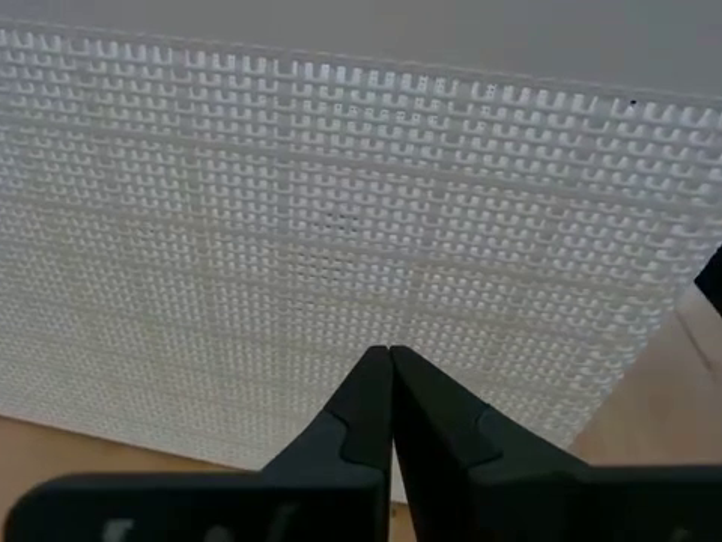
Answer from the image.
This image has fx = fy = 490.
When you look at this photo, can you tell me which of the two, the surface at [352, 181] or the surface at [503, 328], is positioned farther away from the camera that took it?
the surface at [503, 328]
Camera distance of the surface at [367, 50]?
approx. 0.110 m
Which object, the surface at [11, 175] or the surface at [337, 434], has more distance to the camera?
the surface at [11, 175]
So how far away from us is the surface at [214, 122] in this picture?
approx. 0.126 m
